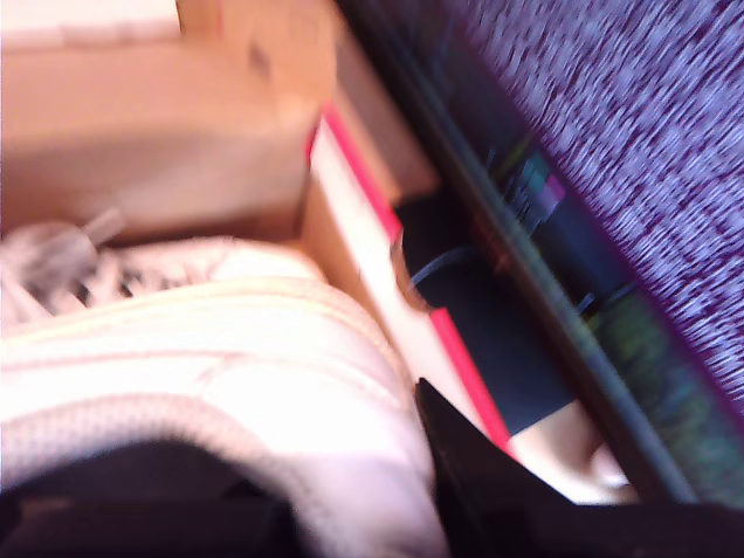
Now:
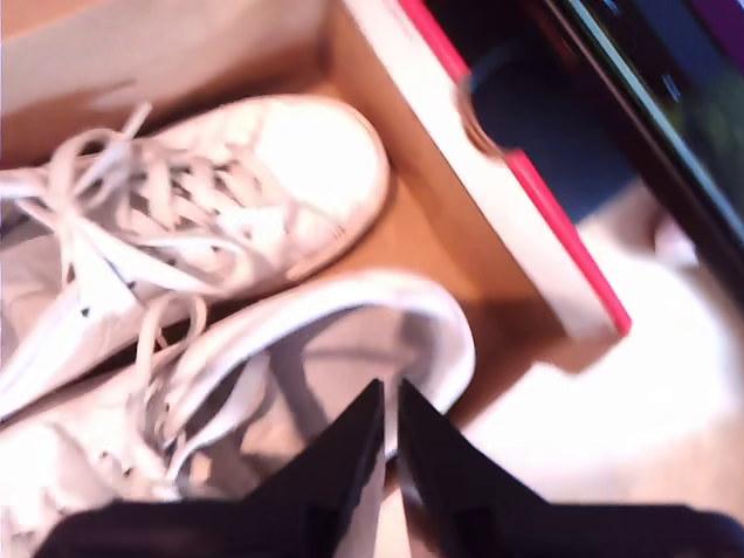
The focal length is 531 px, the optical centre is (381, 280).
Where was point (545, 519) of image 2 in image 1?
on the gripper
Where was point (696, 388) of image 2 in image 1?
out of view
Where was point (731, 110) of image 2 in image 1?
[636, 322]
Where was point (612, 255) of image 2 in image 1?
[545, 466]
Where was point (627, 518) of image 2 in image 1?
on the gripper
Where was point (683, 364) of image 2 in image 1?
out of view
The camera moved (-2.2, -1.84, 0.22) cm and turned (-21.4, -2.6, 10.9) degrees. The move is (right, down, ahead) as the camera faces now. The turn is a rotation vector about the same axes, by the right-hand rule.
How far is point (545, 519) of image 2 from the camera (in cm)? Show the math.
Same point in image 1: it moves with the camera, so can't triangulate
Estimated depth: about 5.5 cm
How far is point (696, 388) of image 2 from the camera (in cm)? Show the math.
Same point in image 1: out of view, so can't triangulate
Estimated depth: about 34.6 cm
